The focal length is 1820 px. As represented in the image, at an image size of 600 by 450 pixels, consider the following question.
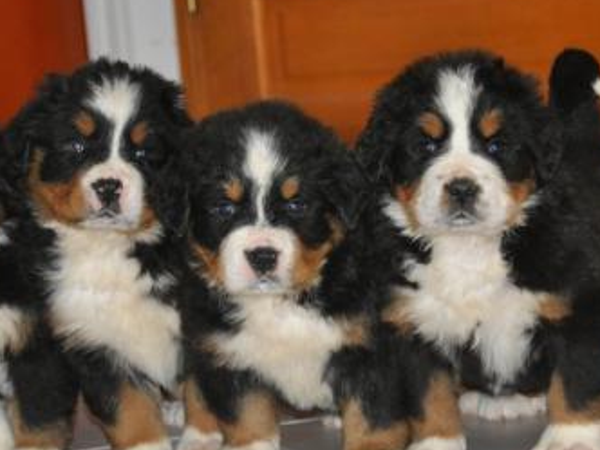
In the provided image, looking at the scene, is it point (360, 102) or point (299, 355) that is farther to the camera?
point (360, 102)

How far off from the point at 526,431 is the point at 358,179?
658 mm

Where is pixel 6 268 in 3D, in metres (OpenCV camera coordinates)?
(-0.53, 0.08, 3.28)

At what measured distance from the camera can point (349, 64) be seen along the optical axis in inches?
233

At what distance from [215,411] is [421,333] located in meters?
0.43

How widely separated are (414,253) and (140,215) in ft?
1.60

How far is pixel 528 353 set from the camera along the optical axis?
3.00 meters

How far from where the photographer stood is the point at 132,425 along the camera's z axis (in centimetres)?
326

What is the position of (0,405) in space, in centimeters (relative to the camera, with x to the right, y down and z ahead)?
(-56, 34, 342)

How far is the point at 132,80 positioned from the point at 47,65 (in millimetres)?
3177

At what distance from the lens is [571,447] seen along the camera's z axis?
118 inches

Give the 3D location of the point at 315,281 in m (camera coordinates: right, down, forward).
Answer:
(0.03, 0.09, 3.04)

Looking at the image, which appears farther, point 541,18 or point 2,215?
point 541,18

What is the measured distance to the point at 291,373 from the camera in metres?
3.06

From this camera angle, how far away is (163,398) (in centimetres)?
363

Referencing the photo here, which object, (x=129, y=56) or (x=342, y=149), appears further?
(x=129, y=56)

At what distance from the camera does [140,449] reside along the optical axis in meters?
3.24

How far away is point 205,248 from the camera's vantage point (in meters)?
3.04

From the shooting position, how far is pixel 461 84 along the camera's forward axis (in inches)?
116

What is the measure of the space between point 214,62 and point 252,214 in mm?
3180

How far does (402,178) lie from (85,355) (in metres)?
0.66
